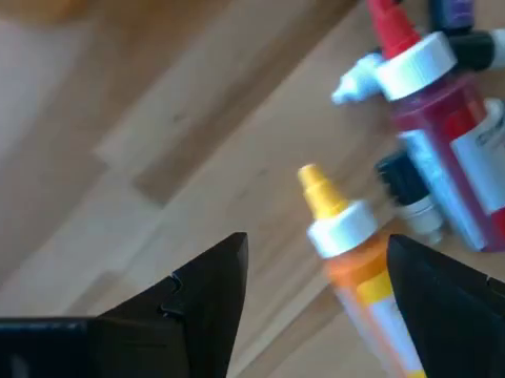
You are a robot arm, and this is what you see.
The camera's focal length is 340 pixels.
Teleop check — nudging the hand 7.7 cm forward, would it still be short of the yellow bottle at x=348, y=240? Answer yes or no. Answer: No
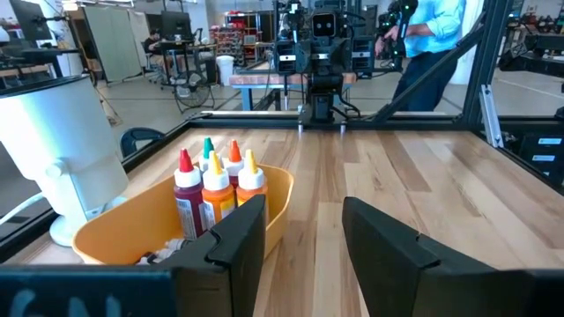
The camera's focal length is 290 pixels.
Teleop check — nudging the hand 30 cm forward, would it still be short of the yellow cap at x=249, y=157? Answer yes or no. Answer: No
